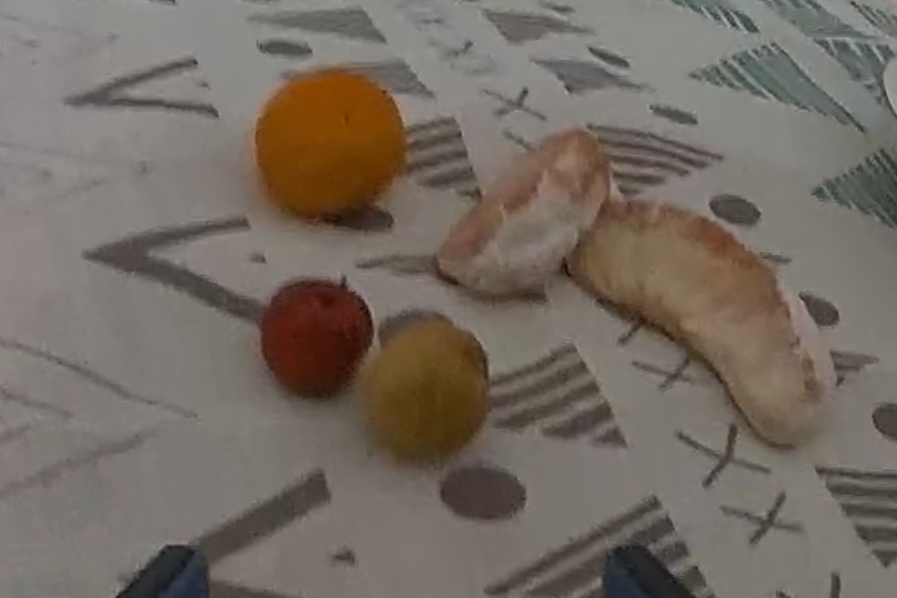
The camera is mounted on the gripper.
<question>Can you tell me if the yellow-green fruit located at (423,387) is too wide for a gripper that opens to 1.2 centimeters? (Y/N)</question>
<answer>Y</answer>
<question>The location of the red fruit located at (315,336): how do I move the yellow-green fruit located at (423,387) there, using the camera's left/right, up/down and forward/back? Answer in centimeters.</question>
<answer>2.2 centimeters to the left, 1.0 centimeters up and 1.1 centimeters forward</answer>
